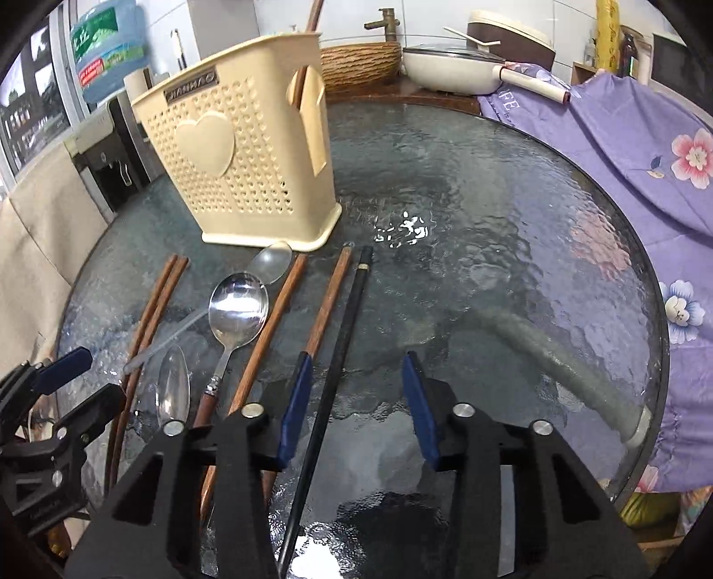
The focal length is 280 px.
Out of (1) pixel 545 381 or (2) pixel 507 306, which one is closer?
(1) pixel 545 381

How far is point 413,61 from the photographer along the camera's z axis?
504mm

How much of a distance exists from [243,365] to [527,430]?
5.96 inches

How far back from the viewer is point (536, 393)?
12.3cm

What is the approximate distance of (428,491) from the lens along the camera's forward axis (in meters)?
0.102

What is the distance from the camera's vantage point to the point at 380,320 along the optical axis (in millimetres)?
167

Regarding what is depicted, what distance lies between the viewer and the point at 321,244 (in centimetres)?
20.9

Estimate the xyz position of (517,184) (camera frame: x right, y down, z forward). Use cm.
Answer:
(18.0, -11.5, 25.3)

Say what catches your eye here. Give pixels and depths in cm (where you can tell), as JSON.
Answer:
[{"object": "black chopstick", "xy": [346, 339], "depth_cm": 16.0}, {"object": "pan", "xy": [450, 67], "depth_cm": 46.1}, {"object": "woven basket", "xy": [357, 60], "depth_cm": 52.4}, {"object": "holder", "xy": [250, 156], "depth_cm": 15.3}, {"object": "purple flowered cloth", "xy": [624, 147]}]

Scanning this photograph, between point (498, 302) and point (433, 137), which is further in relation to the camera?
point (433, 137)

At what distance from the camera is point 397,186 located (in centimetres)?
26.0

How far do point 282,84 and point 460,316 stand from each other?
17.0 centimetres

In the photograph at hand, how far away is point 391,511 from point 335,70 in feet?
2.643

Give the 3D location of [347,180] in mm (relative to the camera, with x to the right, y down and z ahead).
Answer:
(-9, -115, 278)

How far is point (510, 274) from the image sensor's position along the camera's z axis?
0.582 ft

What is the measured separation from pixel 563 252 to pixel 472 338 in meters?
0.130

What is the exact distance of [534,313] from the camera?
0.155m

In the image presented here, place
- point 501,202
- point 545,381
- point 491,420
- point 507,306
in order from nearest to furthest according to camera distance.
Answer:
point 491,420 → point 545,381 → point 507,306 → point 501,202
